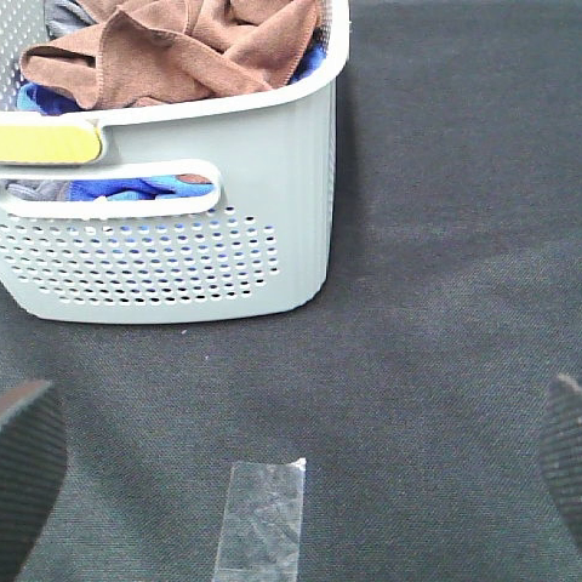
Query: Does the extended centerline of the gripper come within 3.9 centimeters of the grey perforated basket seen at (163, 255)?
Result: No.
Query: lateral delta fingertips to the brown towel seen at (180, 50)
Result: Left: 8.5 centimeters.
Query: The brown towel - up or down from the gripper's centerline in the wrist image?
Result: Up.
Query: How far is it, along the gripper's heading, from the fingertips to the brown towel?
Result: 36.0 centimeters.
